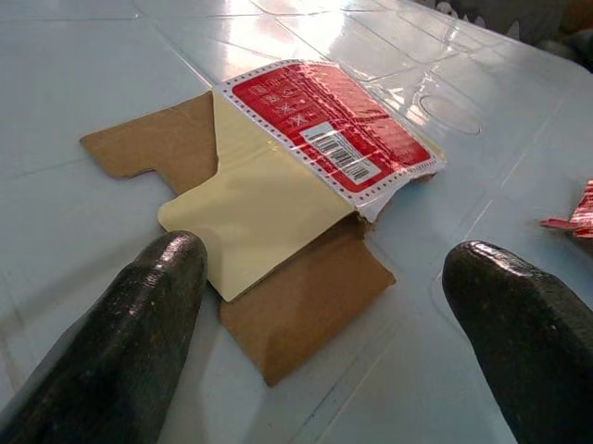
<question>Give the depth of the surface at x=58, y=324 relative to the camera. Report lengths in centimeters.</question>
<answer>about 9.2 cm</answer>
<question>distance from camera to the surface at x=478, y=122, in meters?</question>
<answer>about 0.268 m</answer>
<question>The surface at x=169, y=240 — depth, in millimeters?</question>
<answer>about 88 mm</answer>
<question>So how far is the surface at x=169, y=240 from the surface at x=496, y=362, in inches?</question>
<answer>about 3.0 in</answer>
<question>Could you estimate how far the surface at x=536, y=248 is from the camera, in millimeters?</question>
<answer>about 172 mm</answer>
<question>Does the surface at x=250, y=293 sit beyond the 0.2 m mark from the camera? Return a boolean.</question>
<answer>false</answer>
